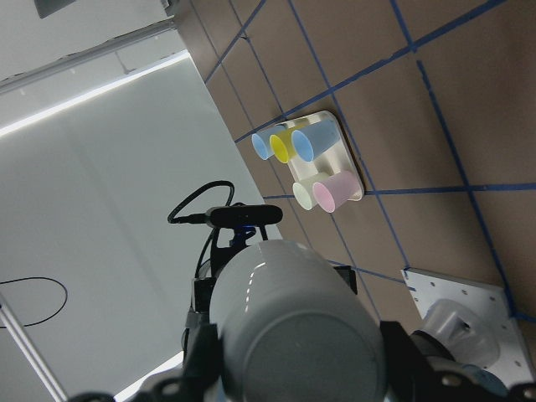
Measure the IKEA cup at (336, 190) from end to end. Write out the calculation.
Physical span ≈ 9.9 cm
Edges: (317, 200), (356, 181)
Span in pixels = √((356 − 317)² + (200 − 181)²) = 43 px
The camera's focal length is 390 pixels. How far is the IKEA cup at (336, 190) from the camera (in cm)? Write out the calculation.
Distance = focal length × physical span ÷ span in pixels = 390 × 9.9 ÷ 43 = 89.8 cm
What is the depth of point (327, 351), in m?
0.136
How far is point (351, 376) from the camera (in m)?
0.136
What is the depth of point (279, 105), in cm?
101.7
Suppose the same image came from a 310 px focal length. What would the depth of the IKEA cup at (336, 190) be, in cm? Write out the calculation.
Distance = focal length × physical span ÷ span in pixels = 310 × 9.9 ÷ 43 = 71.4 cm
